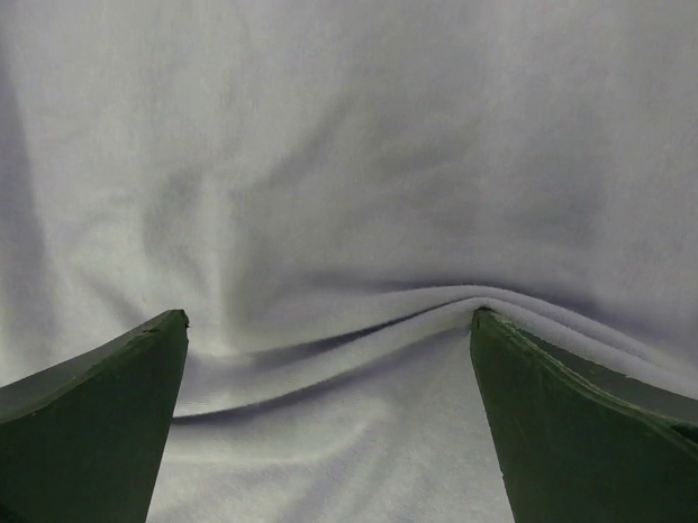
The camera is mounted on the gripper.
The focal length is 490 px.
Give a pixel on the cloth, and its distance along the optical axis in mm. (329, 365), 170 mm
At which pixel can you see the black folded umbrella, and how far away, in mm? There isn't a black folded umbrella in this view.
